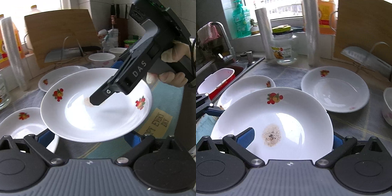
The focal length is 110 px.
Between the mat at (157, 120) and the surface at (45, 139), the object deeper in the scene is the mat at (157, 120).
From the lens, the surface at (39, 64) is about 36.7 centimetres away.
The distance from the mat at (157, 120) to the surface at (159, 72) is 12.2 centimetres.
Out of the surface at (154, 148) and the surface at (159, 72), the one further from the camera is the surface at (159, 72).
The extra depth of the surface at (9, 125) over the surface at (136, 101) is 2.9 centimetres.
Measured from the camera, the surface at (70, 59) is 47.7 centimetres away.
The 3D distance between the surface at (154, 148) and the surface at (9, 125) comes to 26.9 centimetres.
